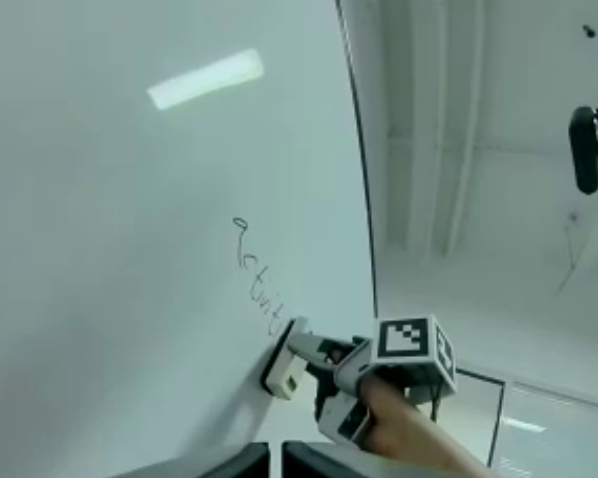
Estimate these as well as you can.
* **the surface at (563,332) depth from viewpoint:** 217 centimetres.
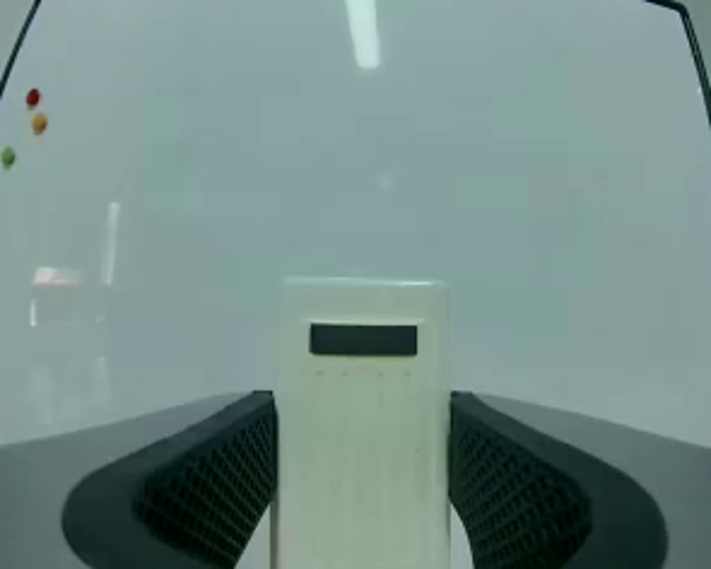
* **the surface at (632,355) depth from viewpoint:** 39 centimetres.
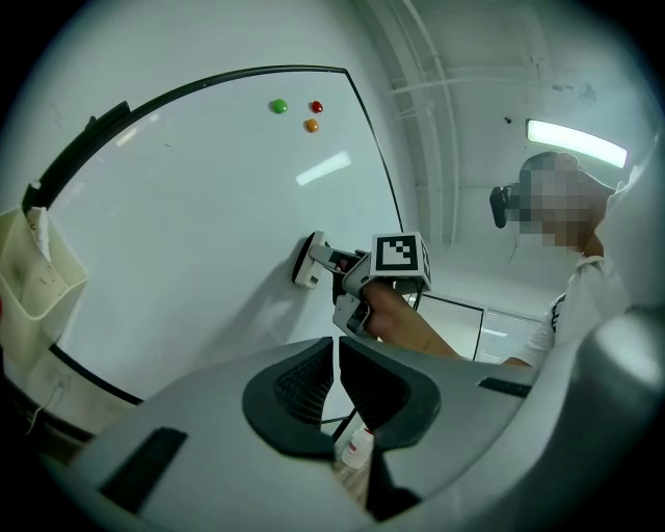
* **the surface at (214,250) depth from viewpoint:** 19 centimetres.
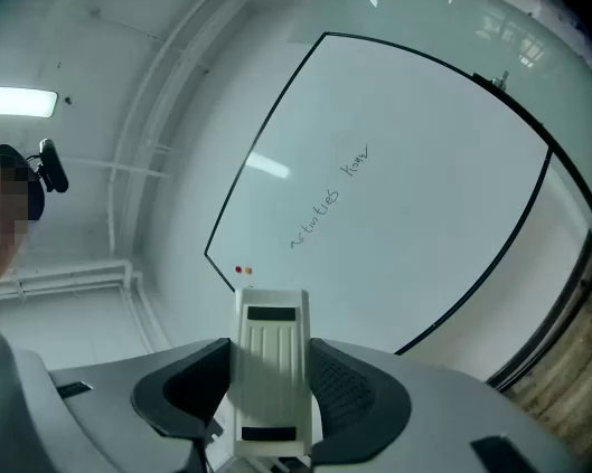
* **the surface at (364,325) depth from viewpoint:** 48 centimetres.
